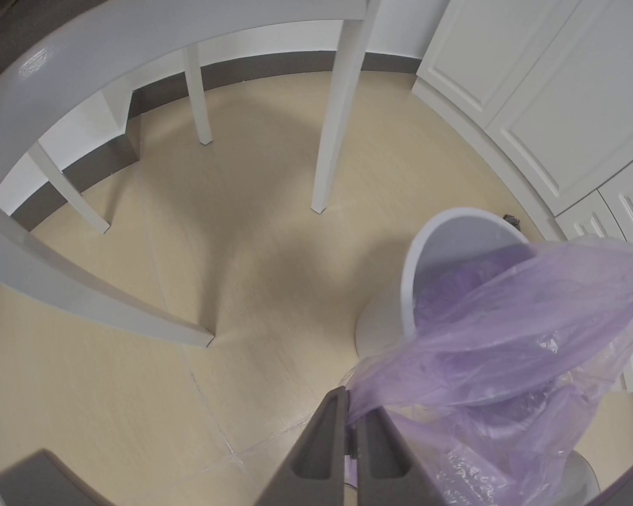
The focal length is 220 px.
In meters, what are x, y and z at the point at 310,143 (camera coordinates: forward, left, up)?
(0.580, 0.021, 0.297)

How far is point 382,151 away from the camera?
0.601 meters

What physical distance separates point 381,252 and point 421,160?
37.4 cm

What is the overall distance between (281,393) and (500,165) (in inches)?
38.07

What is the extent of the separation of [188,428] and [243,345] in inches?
6.74

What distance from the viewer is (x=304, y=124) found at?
61.9 cm

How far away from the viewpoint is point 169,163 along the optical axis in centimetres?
50.8

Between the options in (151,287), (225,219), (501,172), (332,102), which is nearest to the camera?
(332,102)

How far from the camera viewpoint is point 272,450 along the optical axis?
0.891ft

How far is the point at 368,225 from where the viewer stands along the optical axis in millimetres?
477

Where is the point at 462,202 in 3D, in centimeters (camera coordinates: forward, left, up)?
(55.9, -41.4, 15.5)

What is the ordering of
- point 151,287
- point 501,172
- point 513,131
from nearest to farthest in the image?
point 151,287 → point 513,131 → point 501,172

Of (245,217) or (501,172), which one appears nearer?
(245,217)

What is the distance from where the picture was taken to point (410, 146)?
0.636m

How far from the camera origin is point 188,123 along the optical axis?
586 millimetres

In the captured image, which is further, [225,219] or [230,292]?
[225,219]

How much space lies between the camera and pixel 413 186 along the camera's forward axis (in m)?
0.552

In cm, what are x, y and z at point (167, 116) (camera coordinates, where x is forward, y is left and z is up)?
(59.9, 48.3, 44.0)

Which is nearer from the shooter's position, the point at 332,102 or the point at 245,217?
the point at 332,102

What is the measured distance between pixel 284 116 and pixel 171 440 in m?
0.809

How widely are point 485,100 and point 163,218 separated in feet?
3.374

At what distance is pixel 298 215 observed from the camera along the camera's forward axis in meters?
0.470

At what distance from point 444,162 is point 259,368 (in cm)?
76.0
